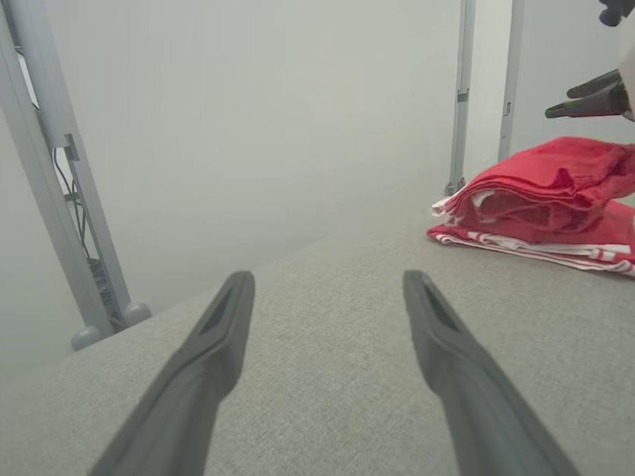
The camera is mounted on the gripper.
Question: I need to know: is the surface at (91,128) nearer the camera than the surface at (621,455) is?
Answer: nope

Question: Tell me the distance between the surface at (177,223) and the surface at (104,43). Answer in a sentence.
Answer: The distance is about 26.9 cm.

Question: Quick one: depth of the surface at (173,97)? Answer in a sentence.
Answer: I'd say 58.3 cm.

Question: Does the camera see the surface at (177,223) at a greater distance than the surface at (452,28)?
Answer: nope

